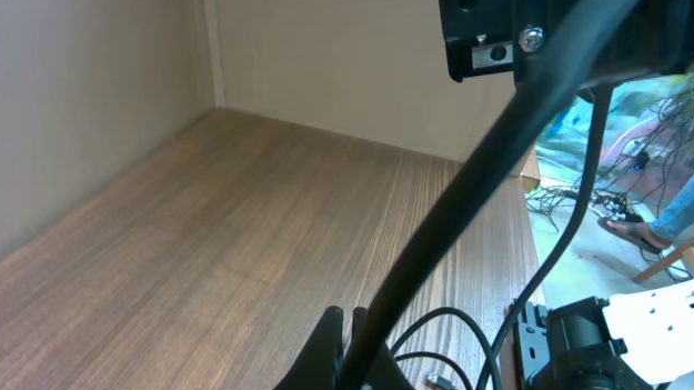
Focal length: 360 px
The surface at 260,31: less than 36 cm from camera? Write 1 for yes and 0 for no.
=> 0
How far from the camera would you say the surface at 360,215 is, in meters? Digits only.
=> 0.677
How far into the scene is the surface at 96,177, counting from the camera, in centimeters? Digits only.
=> 65.9
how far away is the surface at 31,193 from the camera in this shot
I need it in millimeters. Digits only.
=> 555
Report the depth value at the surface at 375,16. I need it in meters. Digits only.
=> 0.736
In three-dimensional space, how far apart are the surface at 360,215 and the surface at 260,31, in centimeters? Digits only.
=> 48.9
